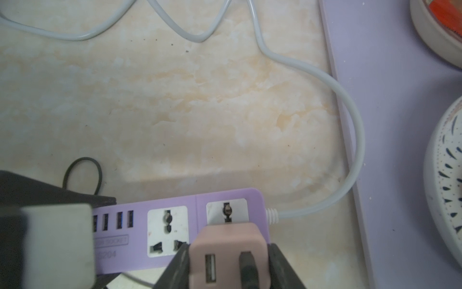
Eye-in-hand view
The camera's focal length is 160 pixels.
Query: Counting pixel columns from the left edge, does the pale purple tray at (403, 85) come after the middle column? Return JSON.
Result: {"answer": "yes"}
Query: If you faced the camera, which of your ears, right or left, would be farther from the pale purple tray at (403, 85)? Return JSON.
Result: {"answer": "right"}
